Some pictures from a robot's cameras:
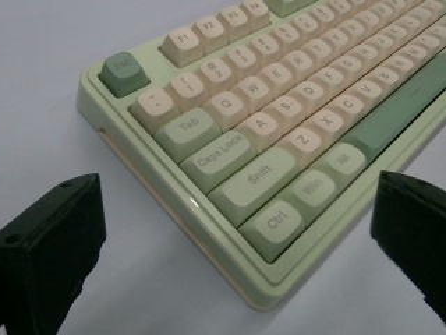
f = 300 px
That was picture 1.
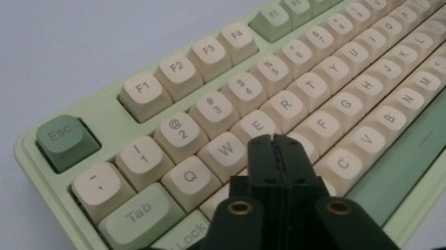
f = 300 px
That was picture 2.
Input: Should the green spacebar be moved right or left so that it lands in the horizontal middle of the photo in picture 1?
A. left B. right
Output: A
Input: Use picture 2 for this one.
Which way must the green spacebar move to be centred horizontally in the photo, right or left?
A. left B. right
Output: A
